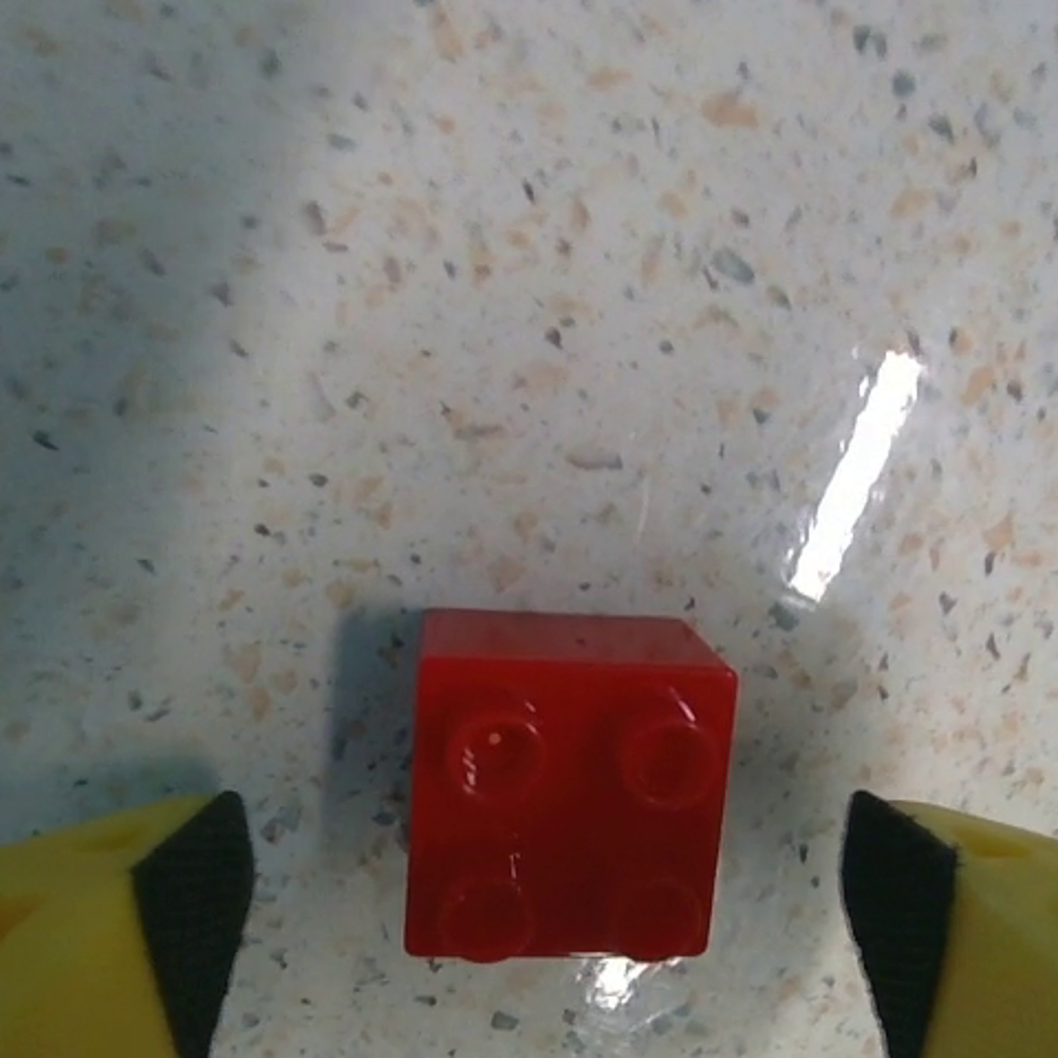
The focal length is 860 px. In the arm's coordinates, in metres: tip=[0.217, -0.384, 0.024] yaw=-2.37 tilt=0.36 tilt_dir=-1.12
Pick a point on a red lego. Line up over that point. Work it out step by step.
Red lego: pixel (569, 816)
Spot straight below the gripper: (547, 843)
Offset right in the image ≈ 0.002 m
Offset up in the image ≈ 0.006 m
Image right, in the arm's axes = (cos(yaw), sin(yaw)) = (cos(-2.37), sin(-2.37)) = (-0.717, -0.697)
Image up, in the arm's axes = (-sin(yaw), cos(yaw)) = (0.697, -0.717)
Move = offset right × image right + offset up × image up = 0.002 × (-0.717, -0.697) + 0.006 × (0.697, -0.717) = (0.003, -0.006) m
Goal = tip + move = (0.217, -0.384) + (0.003, -0.006) = (0.220, -0.390) m
Length of the move = √(0.003² + (-0.006)²) = 0.007 m
Lined up before moving (within 0.02 m)? 0.007 < 0.02, so yes
